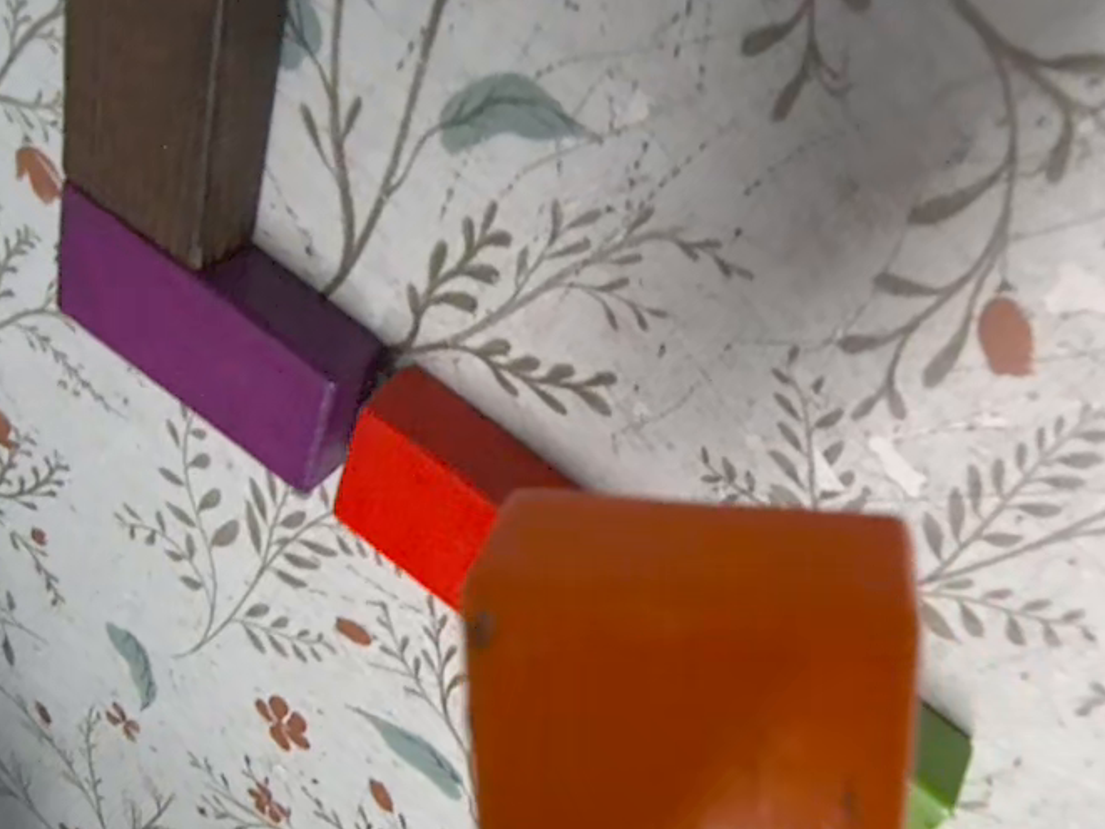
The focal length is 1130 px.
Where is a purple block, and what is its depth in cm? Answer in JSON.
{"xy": [239, 340], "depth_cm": 20.2}
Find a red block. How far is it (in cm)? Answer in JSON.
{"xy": [440, 465], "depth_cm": 19.6}
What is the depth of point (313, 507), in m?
0.24
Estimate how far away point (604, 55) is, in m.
0.16
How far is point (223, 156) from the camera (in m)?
0.19
